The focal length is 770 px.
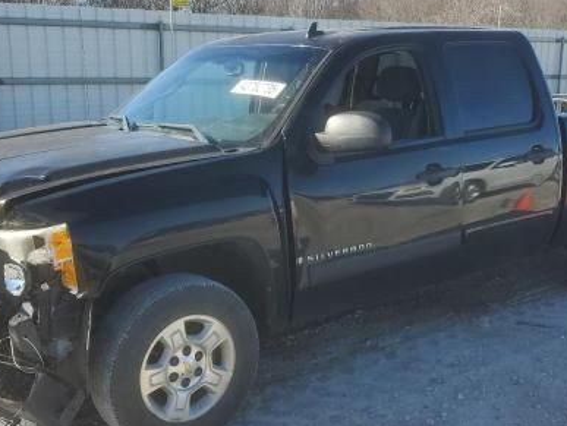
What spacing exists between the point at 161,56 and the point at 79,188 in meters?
13.0

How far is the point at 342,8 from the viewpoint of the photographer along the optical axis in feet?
140

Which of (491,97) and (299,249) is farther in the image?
(491,97)

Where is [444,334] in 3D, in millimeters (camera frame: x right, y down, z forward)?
(1042, 787, 5027)

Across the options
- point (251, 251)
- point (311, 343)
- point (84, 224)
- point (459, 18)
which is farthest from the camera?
point (459, 18)

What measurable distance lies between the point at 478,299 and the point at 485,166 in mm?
1386

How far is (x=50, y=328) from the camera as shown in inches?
121

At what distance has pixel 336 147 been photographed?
3.87 metres

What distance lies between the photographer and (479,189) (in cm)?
471

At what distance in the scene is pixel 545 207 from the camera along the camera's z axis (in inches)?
206

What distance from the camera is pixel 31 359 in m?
3.11

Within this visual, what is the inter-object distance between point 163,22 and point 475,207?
1209 centimetres

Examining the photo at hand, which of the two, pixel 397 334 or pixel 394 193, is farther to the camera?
pixel 397 334

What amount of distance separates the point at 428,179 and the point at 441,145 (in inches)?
9.7

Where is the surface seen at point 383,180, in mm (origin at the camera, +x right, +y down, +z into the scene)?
(534, -173, 4169)

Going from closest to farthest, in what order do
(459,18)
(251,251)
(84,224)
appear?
(84,224), (251,251), (459,18)

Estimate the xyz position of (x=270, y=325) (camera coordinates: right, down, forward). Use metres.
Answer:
(-0.07, 0.58, 3.94)

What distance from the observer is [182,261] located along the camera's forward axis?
363cm

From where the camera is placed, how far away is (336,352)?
473cm

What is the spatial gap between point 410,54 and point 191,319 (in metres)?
2.13

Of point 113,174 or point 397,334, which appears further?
point 397,334

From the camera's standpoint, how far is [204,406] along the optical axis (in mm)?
3565

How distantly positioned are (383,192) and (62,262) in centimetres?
184
